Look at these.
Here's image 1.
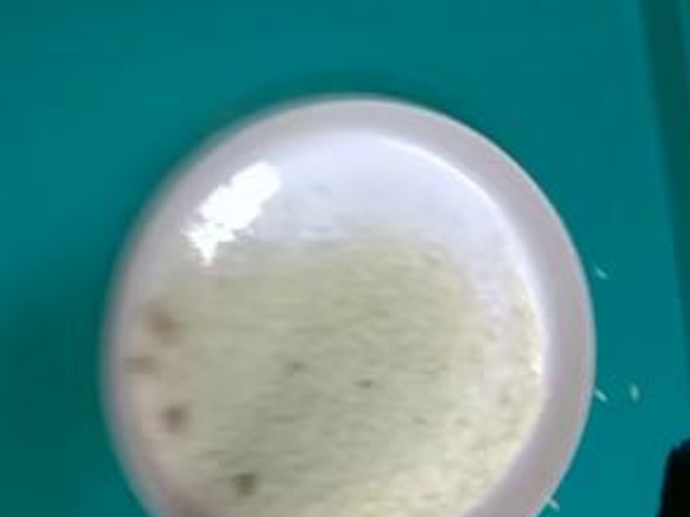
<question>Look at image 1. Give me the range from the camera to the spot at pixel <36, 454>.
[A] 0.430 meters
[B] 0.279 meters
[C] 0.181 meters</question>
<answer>B</answer>
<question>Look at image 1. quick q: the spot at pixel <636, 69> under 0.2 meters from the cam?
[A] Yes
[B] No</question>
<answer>B</answer>
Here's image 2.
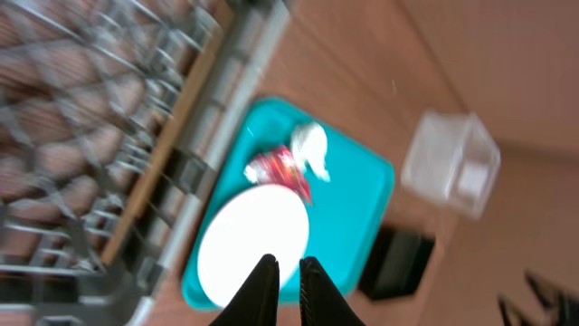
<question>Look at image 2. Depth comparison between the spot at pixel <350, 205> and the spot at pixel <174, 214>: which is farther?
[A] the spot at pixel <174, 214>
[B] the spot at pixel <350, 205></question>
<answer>B</answer>
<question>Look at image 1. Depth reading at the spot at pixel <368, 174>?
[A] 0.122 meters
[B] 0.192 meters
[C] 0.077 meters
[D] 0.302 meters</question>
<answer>D</answer>
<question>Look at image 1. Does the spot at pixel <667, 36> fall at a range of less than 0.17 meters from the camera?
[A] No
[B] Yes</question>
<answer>A</answer>
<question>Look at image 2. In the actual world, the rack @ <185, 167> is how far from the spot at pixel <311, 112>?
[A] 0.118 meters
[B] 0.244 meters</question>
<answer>B</answer>
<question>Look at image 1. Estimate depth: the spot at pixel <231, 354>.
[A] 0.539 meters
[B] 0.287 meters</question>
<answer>B</answer>
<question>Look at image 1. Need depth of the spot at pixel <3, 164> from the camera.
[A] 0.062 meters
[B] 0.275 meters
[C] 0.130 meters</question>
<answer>B</answer>
